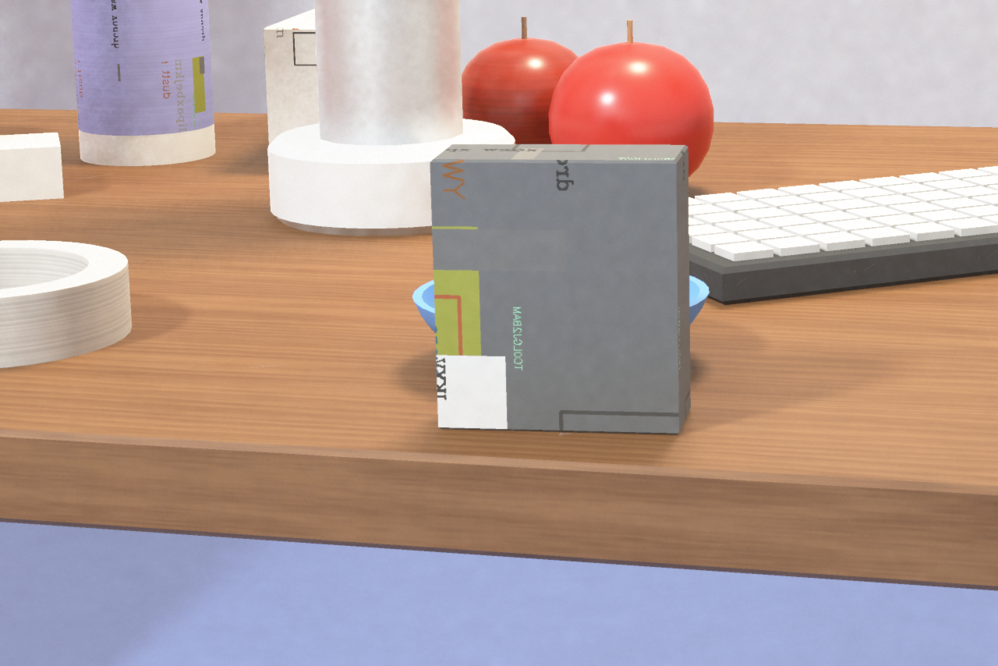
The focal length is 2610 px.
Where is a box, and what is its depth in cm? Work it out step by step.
Pixel: (562, 288)
Edge pixels: (558, 144), (561, 431)
Apparent span = √((561 − 558)² + (431 − 144)²) = 287 px
Actual span ≈ 8.5 cm
Distance from the camera = focal length × actual span / apparent span = 2610 × 8.5 / 287 = 77.3 cm
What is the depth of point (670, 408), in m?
0.77
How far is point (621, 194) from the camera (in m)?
0.76
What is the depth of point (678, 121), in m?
1.12
